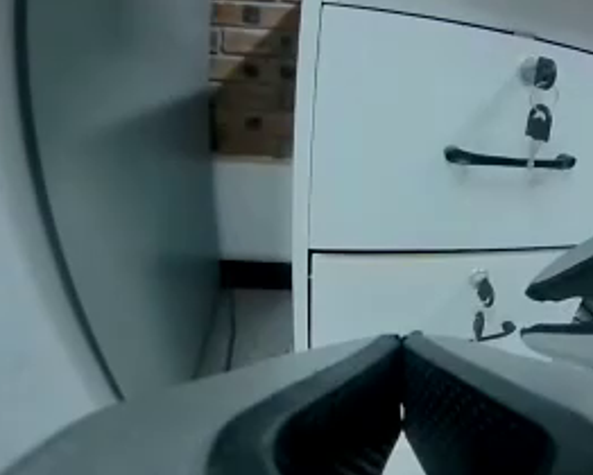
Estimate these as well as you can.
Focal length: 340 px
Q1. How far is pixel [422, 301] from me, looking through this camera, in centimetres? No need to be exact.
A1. Approx. 30 centimetres.

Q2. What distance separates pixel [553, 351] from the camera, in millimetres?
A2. Approx. 194 millimetres.

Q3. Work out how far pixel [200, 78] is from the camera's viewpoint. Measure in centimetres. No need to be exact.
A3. Approx. 63 centimetres.

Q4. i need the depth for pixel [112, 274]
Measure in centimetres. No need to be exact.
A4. Approx. 39 centimetres.

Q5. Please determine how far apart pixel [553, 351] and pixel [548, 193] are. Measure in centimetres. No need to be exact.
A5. Approx. 13 centimetres.

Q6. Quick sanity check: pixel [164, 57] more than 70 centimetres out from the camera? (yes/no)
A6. No.

